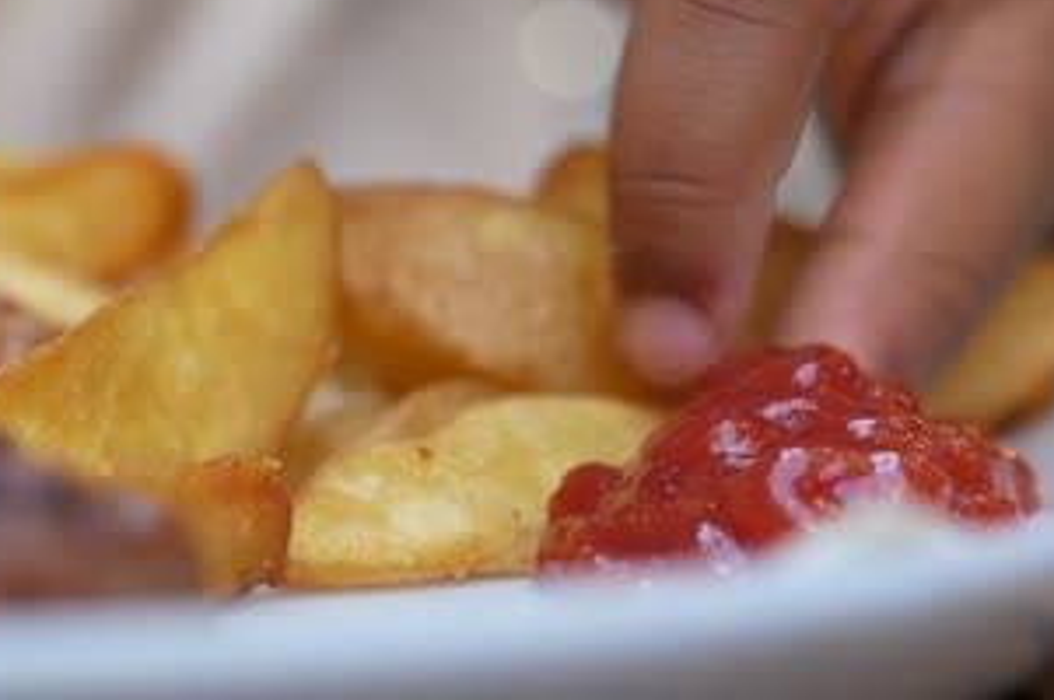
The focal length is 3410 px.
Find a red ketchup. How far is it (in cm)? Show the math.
Position in the image: (775, 467)
Edges: (551, 505), (1017, 453)
Size in the image = √((1017 − 551)² + (505 − 453)²) = 469 px
Actual size ≈ 4.2 cm
Distance from the camera = focal length × actual size / size in the image = 3410 × 4.2 / 469 = 30.5 cm
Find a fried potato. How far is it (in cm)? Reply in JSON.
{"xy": [180, 351], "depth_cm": 31.8}
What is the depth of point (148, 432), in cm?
30.7
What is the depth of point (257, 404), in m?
0.32
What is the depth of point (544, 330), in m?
0.36
